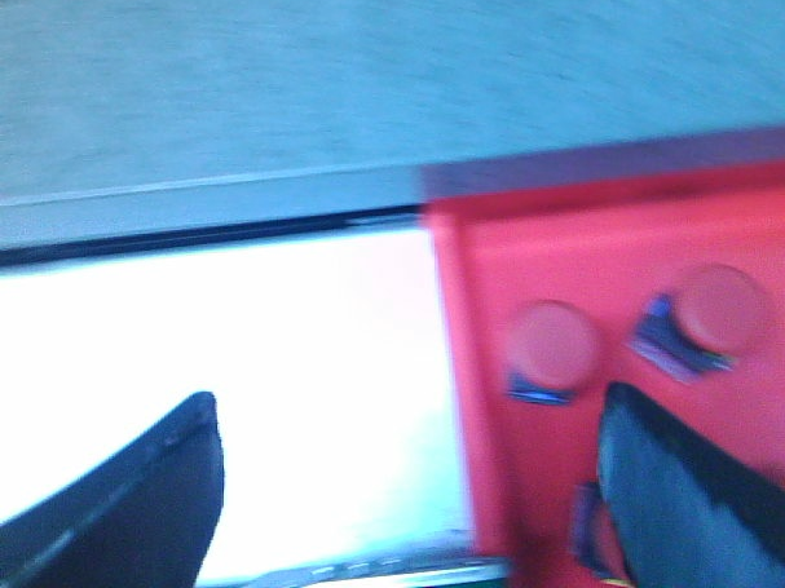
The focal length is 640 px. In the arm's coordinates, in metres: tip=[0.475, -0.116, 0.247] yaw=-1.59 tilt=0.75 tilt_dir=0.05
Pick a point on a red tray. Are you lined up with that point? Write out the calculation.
Red tray: pixel (596, 246)
Spot straight below the gripper: (452, 493)
Gap right in the picture: about 0.087 m
Gap up in the picture: about 0.129 m
Picture right, in the arm's axes = (cos(yaw), sin(yaw)) = (cos(-1.59), sin(-1.59)) = (-0.019, -1.000)
Picture up, in the arm's axes = (-sin(yaw), cos(yaw)) = (1.000, -0.019)
Move = gap right * picture right + gap up * picture up = 0.087 * (-0.019, -1.000) + 0.129 * (1.000, -0.019) = (0.127, -0.089) m
Goal = tip + move = (0.475, -0.116) + (0.127, -0.089) = (0.602, -0.205) m
Distance to move = sqrt(0.127^2 + (-0.089)^2) = 0.155 m
Lined up (within 0.02 m)? 0.155 >= 0.02, so no
